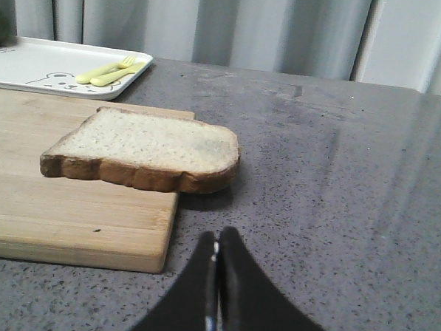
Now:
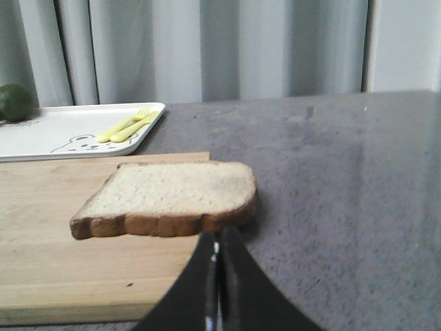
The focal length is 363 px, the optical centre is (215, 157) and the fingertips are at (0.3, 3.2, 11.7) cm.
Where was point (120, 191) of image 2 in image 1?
[97, 135]
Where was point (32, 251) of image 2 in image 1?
out of view
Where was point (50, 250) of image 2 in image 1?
[15, 182]
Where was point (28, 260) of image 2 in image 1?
out of view
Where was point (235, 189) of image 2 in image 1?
[218, 153]
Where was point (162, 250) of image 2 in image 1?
[135, 201]
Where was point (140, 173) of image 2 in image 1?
[121, 120]
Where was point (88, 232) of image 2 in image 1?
[58, 170]
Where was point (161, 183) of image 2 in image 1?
[142, 134]
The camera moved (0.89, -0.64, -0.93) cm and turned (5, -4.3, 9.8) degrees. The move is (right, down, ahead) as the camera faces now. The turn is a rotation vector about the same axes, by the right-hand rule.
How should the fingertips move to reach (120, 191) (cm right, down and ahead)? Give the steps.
In image 1: (97, 135)
Lens distortion: small
Corrected for the turn = (97, 135) rotated by (-5, 4.3, -9.8) degrees = (127, 184)
Disparity in x = 127 - 120 = 7 px, too small to triangulate
Estimated depth: about 31.2 cm
Right of the camera = (x - centre x) * depth / focal length = (120 - 215) * 31.2 / 363 = -8.2 cm
Down from the camera = (y - centre y) * depth / focal length = (191 - 157) * 31.2 / 363 = 2.9 cm
From the fingertips = (right, down, depth) - fingertips = (-8.2, 2.9, 31.2) - (0.3, 3.2, 11.7) = (-8.5, -0.3, 19.5) cm
Between the fingers? no
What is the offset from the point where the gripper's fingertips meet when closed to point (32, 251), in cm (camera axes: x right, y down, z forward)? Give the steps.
In image 1: out of view, so can't triangulate
Estimated depth: about 26.8 cm
Right of the camera: about -13.3 cm
Down from the camera: about 6.8 cm
From the fingertips = (right, down, depth) - fingertips = (-13.3, 6.8, 26.8) - (0.3, 3.2, 11.7) = (-13.6, 3.6, 15.1) cm
Between the fingers? no
